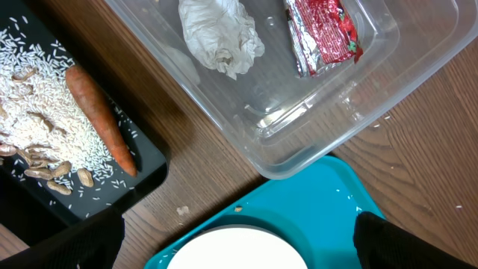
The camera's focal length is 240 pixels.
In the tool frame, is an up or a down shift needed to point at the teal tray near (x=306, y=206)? In the end effector's frame, the vertical direction toward the teal tray near (x=306, y=206) is down.
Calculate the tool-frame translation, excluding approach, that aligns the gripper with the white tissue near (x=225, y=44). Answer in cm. Shift 1.3 centimeters to the left and 5.1 centimeters up.
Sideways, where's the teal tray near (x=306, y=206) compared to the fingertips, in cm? 8.3 centimeters to the right.
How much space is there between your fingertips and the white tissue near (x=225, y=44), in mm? About 161 millimeters straight-line.
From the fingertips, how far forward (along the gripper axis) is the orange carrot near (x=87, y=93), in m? I'd say 0.155 meters.
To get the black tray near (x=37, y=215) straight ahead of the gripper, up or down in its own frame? In the gripper's own frame, pointing straight at the black tray near (x=37, y=215) requires the gripper to move down.
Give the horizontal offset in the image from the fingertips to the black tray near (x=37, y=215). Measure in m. Roughly 0.237 meters to the left.
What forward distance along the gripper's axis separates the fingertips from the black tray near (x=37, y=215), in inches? Roughly 5.5 inches.
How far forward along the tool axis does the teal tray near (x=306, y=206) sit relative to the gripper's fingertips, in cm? I'd say 16.1 centimeters.
